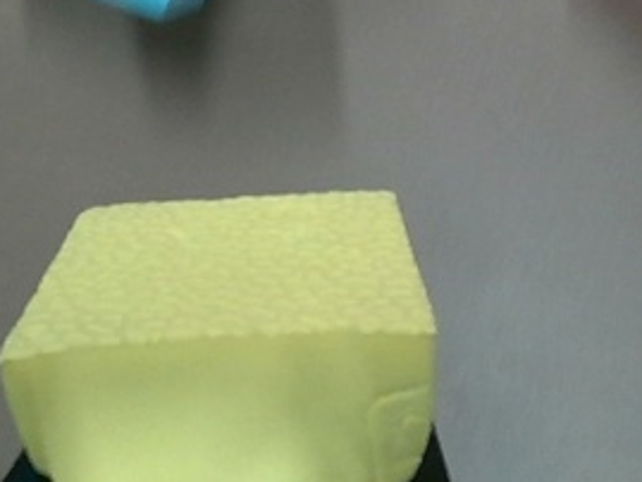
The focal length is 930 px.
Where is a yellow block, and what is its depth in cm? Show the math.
Pixel: (220, 361)
Edge pixels: (27, 445), (423, 445)
Size in the image = 423 - 27 = 396 px
True size ~ 5.4 cm
Depth = focal length * true size / size in the image = 930 * 5.4 / 396 = 12.7 cm
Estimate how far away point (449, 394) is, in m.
0.313
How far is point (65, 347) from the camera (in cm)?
12.3
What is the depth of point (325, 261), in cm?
14.4
